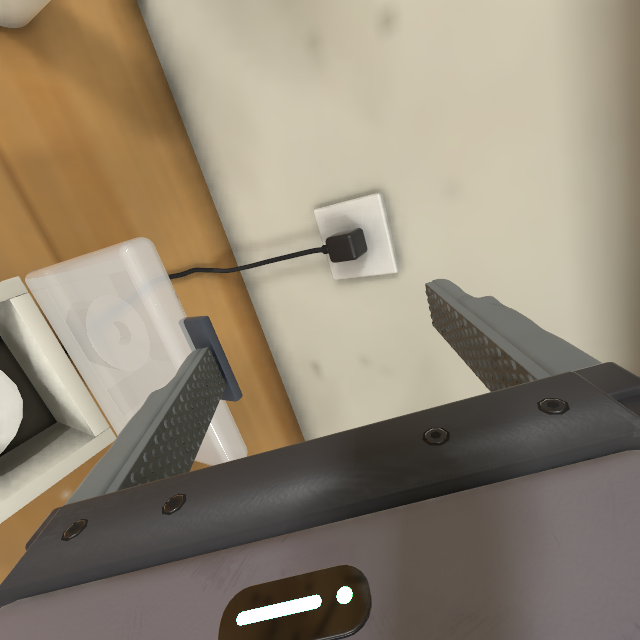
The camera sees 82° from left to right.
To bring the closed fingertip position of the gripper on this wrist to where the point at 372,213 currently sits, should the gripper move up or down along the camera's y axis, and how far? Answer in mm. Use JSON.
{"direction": "up", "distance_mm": 116}

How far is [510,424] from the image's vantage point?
0.206 ft

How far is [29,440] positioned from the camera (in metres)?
0.312

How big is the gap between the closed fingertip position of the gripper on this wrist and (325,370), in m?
0.350

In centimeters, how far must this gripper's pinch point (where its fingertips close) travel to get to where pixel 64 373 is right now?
20.6

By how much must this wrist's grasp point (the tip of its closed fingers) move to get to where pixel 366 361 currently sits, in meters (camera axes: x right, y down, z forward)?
(0.060, 0.046, 0.293)

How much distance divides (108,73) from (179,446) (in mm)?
439

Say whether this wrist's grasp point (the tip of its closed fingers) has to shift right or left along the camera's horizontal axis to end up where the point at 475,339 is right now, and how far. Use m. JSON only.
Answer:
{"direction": "right", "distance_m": 0.052}

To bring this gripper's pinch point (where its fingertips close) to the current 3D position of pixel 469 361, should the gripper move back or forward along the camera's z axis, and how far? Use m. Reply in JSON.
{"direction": "back", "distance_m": 0.047}

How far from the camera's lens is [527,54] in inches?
10.35

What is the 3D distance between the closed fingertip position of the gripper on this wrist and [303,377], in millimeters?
387

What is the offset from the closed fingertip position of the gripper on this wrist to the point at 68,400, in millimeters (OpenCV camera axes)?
(-190, 52, 91)

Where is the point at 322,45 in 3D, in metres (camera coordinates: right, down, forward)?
(0.002, -0.250, 0.335)

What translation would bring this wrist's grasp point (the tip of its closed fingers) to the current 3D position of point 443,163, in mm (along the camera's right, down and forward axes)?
(109, -147, 139)

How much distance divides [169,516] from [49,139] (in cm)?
41.8

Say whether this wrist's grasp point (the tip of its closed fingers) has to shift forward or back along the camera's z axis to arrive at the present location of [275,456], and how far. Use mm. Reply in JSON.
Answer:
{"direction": "back", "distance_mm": 112}

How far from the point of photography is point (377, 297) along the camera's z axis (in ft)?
1.394

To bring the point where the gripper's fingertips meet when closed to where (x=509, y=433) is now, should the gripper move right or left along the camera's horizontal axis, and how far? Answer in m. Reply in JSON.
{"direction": "right", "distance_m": 0.031}

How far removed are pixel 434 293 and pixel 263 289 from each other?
1.263 feet

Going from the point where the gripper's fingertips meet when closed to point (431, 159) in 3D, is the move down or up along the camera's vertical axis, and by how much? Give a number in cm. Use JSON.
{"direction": "up", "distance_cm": 15.2}
